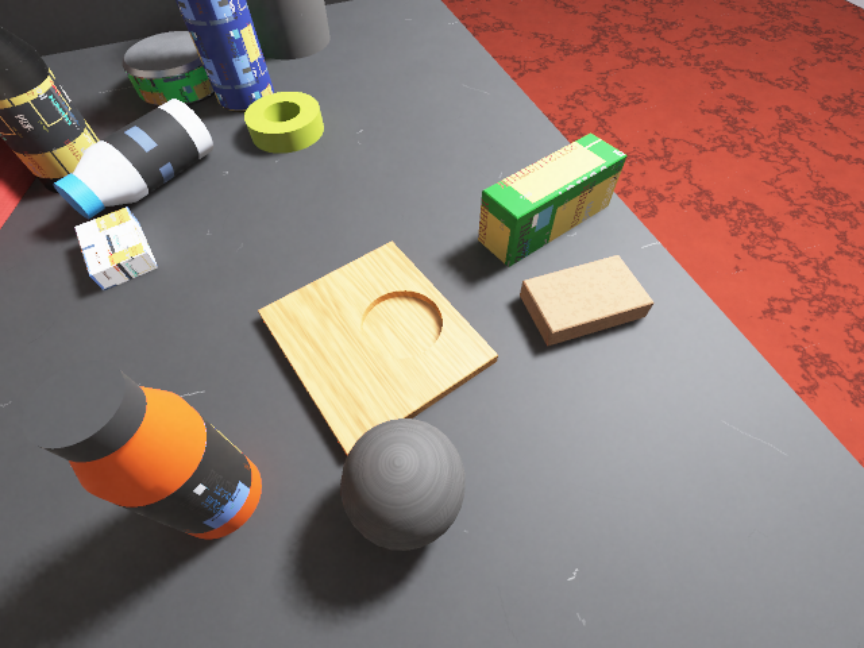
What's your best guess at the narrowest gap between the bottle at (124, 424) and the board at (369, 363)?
4.2 cm
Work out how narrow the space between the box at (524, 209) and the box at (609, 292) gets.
2.5 cm
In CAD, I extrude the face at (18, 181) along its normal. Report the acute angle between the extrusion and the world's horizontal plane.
0 deg
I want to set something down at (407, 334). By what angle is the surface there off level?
0 deg
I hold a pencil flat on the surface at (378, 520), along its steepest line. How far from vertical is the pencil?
39 deg
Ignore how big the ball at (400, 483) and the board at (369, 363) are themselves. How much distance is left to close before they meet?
1.2 cm
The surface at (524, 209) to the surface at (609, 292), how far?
7.3 cm
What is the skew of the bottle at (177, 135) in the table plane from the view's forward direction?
36 deg
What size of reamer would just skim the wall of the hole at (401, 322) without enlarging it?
5.1 cm
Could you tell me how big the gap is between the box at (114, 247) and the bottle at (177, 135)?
0.7 cm
